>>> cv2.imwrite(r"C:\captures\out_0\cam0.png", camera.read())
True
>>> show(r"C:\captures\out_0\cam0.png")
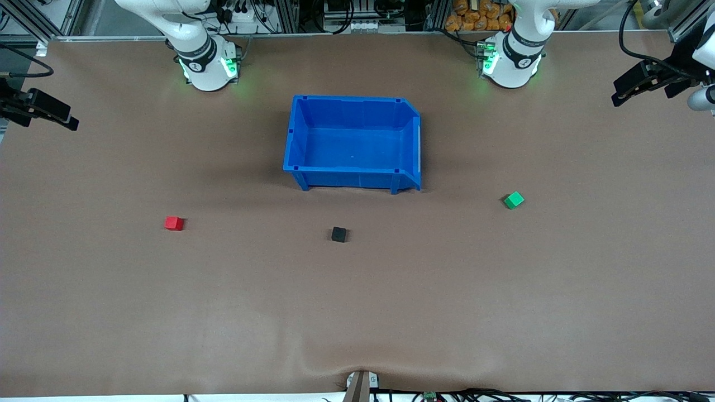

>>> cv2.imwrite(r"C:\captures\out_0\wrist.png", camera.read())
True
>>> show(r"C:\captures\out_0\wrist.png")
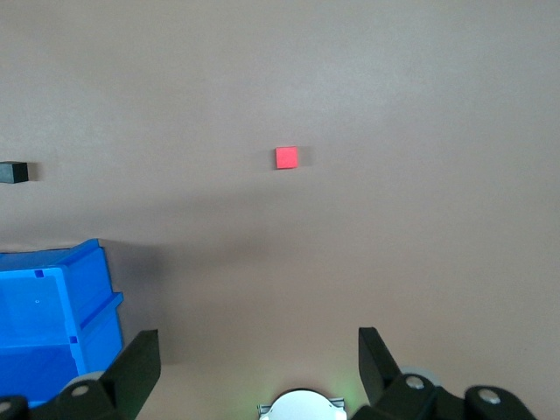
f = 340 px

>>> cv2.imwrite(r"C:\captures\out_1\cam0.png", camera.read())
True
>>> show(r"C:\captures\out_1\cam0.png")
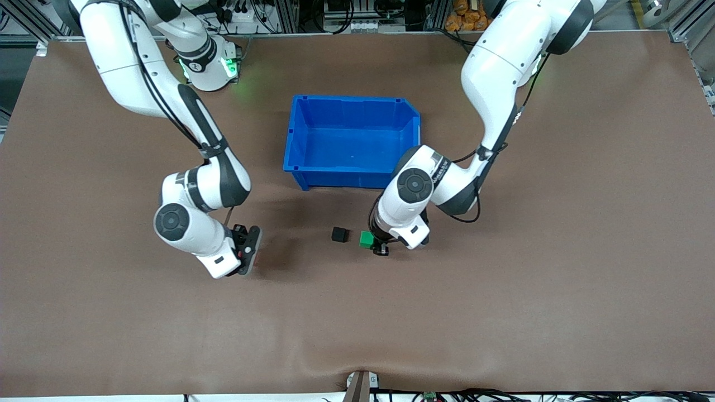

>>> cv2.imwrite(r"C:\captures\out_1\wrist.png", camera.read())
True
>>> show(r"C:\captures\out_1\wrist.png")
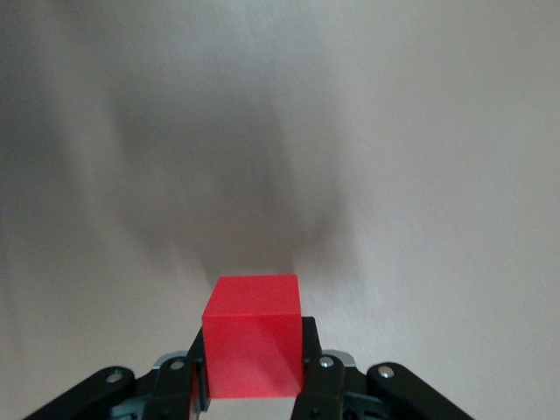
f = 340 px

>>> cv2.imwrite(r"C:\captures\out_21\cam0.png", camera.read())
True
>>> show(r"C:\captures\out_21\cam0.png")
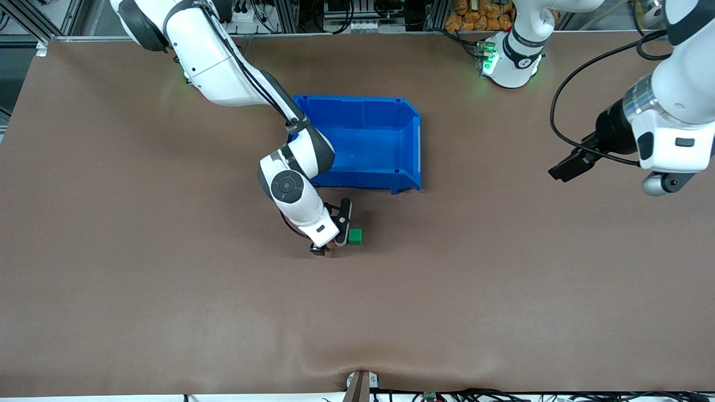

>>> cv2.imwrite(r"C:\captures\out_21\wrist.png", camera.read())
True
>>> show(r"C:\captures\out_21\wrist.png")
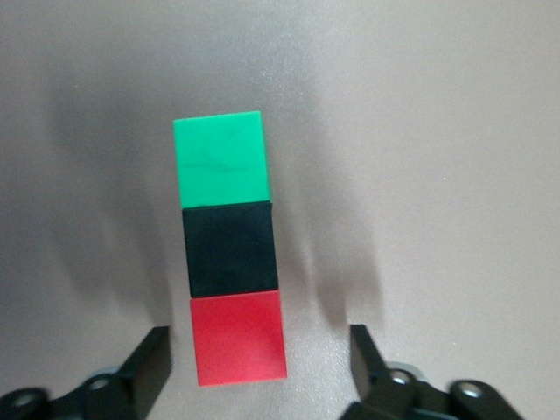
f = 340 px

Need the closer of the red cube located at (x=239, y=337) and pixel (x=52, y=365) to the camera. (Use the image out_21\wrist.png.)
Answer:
red cube located at (x=239, y=337)
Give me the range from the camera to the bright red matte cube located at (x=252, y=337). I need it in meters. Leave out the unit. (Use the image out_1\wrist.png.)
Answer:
0.118
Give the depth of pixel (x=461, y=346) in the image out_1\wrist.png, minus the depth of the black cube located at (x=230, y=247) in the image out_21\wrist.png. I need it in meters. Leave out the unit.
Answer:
0.066
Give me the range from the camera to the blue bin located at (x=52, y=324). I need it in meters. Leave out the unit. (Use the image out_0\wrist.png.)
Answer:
0.685
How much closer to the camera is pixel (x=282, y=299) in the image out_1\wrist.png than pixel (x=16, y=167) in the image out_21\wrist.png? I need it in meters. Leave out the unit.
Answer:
0.034
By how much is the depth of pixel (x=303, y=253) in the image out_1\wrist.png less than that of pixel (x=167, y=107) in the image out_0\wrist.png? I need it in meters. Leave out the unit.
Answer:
0.398
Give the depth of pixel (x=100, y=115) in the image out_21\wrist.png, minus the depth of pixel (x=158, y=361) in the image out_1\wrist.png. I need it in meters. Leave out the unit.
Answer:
0.045
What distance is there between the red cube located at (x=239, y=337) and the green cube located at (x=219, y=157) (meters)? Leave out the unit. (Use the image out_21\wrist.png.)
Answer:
0.069
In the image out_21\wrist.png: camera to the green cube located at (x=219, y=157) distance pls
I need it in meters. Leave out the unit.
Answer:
0.131
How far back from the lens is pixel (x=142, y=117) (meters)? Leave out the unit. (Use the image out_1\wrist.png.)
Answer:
0.195
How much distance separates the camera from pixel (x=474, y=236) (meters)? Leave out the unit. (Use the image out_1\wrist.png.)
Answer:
0.193
